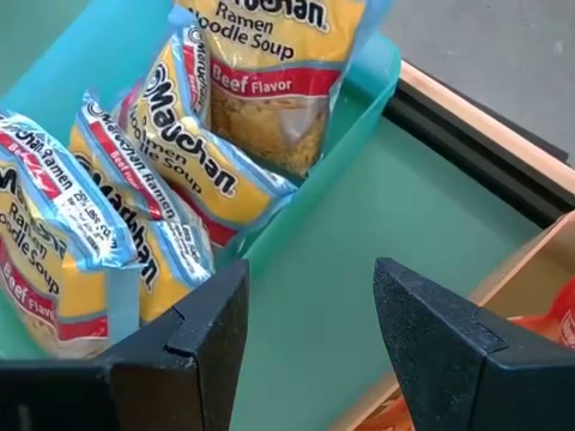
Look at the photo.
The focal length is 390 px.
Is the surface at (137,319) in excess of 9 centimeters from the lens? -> yes
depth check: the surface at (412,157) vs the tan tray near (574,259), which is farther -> the surface at (412,157)
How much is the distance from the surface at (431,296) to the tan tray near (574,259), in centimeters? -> around 17.3 centimeters
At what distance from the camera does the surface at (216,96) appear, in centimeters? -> around 24.4 centimeters
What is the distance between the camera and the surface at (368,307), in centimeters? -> around 23.8 centimeters
